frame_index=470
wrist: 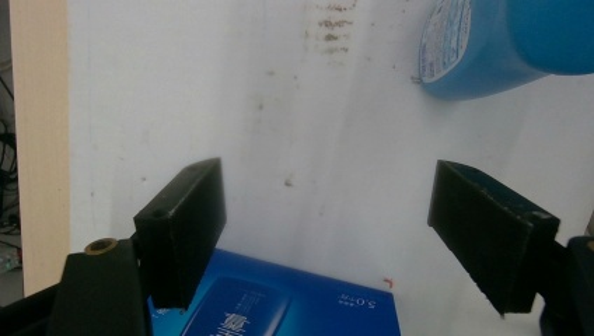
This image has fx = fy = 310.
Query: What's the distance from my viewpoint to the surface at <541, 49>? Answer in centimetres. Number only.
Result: 10.1
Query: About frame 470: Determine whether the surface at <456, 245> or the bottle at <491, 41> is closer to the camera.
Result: surface at <456, 245>
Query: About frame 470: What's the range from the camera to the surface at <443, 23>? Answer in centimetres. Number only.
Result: 18.2
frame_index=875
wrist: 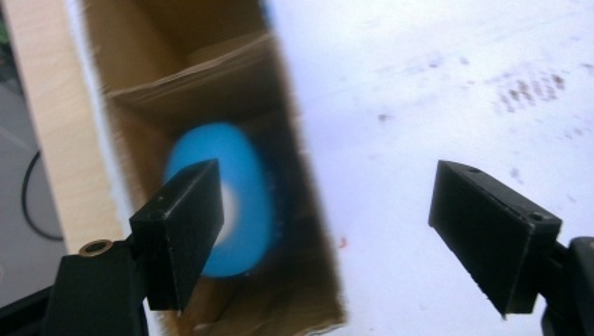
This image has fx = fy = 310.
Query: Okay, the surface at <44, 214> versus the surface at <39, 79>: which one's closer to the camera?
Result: surface at <39, 79>
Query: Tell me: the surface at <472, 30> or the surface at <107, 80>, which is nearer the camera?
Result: surface at <107, 80>
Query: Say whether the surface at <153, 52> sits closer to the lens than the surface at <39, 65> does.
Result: Yes.
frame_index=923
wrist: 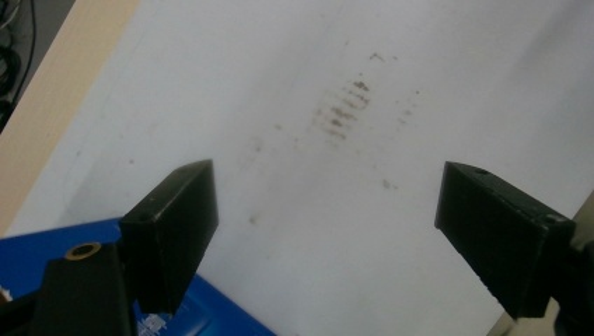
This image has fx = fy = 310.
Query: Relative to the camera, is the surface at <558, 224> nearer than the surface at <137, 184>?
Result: Yes.
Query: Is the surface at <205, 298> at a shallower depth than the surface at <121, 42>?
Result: Yes.
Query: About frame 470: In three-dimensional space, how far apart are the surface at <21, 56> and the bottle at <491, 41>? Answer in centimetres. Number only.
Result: 45.5
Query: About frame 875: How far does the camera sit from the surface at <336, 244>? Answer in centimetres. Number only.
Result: 31.2
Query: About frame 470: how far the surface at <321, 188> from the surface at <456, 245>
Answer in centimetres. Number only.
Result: 19.5
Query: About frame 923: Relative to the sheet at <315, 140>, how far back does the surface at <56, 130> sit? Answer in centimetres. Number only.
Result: 6.4
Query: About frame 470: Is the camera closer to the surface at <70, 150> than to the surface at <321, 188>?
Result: No.
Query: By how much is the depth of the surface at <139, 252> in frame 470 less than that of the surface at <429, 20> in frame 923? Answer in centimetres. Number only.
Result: 23.2
